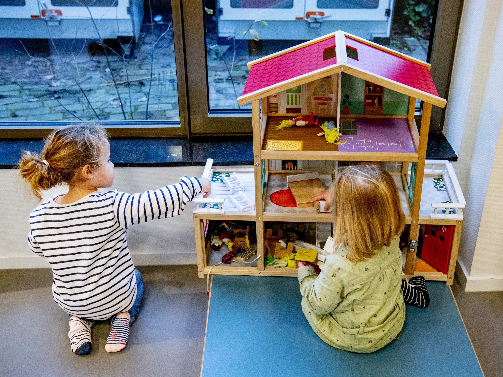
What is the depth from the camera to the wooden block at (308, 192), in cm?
153.8
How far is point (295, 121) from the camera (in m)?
1.481
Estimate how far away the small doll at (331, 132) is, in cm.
136.0
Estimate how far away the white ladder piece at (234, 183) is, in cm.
164.7
